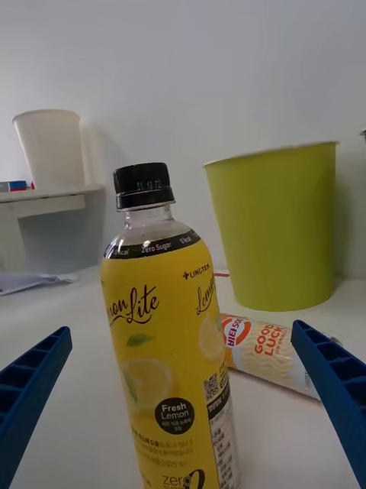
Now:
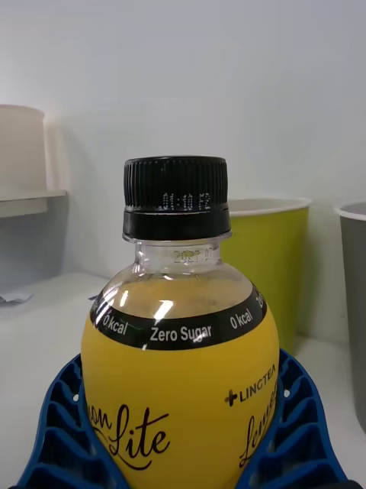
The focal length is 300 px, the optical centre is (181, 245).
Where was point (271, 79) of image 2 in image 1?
[290, 45]
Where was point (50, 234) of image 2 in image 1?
[88, 230]
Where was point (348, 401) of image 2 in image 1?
out of view
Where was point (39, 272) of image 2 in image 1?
[77, 269]
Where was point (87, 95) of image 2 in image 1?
[119, 93]
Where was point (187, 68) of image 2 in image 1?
[212, 51]
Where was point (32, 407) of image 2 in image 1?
[102, 341]
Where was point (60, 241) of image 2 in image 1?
[98, 234]
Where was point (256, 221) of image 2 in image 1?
[289, 154]
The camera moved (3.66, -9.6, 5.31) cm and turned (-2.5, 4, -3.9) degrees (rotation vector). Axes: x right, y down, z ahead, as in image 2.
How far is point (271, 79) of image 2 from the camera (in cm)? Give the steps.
In image 1: (290, 45)
Lens distortion: small
Without the rotation = (290, 45) rotated by (2.5, -4, 3.9) degrees = (283, 38)
Parallax in y = 38 - 79 = -41 px
Pixels from centre = 38 - 245 = -207 px
Depth = (focal length * move down - pixels from centre * move ahead) / parallax = (300 * (-9.6) - (-207) * 5.31) / (-41) = (-2880 - (-1099.17)) / (-41) = -1780.83 / (-41) = 43.4 cm
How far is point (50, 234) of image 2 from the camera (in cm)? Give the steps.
In image 1: (88, 230)
Lens distortion: small
Without the rotation = (88, 230) rotated by (2.5, -4, 3.9) degrees = (66, 209)
Parallax in y = 209 - 234 = -25 px
Pixels from centre = 209 - 245 = -36 px
Depth = (focal length * move down - pixels from centre * move ahead) / parallax = (300 * (-9.6) - (-36) * 5.31) / (-25) = (-2880 - (-191.16)) / (-25) = -2688.84 / (-25) = 107.6 cm
